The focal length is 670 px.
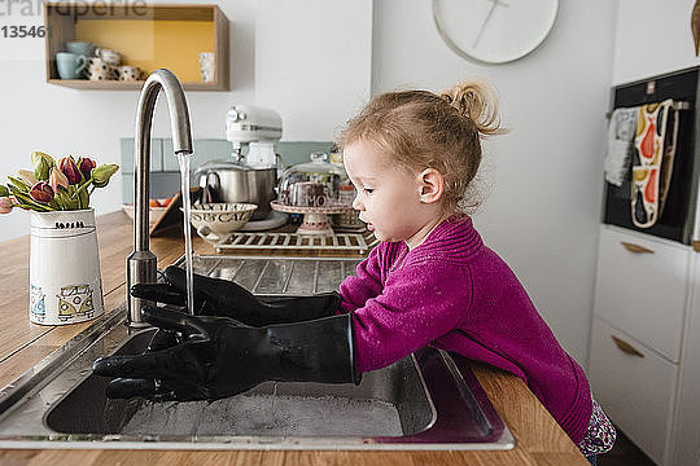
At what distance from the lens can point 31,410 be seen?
2.26 feet

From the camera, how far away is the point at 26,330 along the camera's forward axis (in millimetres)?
942

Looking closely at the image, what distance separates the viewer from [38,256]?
3.14ft

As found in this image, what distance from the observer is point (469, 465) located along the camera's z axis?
0.58 metres

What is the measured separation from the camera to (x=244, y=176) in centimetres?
211

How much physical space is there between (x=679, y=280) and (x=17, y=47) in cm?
263

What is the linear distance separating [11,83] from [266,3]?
3.63 feet

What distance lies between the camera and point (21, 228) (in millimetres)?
2831

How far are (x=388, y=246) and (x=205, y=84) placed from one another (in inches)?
63.9

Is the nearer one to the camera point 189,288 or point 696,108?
point 189,288

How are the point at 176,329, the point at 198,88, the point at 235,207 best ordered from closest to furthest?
the point at 176,329
the point at 235,207
the point at 198,88

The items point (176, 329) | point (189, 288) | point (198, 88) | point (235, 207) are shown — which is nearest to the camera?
point (176, 329)

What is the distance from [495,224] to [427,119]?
2022 mm

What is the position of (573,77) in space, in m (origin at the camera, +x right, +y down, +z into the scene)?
(0.92, -0.64, 2.75)

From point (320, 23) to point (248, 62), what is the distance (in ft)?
1.14

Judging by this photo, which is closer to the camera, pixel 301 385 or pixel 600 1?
pixel 301 385

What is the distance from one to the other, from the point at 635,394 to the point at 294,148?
1.57 meters

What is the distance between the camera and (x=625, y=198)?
253cm

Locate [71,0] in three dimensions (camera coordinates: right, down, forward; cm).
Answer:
(-111, -93, 266)

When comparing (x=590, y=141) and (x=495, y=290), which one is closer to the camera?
(x=495, y=290)

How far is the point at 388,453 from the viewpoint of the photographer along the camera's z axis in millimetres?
601

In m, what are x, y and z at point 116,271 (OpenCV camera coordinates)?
(-0.49, 0.08, 1.40)

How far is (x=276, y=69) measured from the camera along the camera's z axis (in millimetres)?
2602
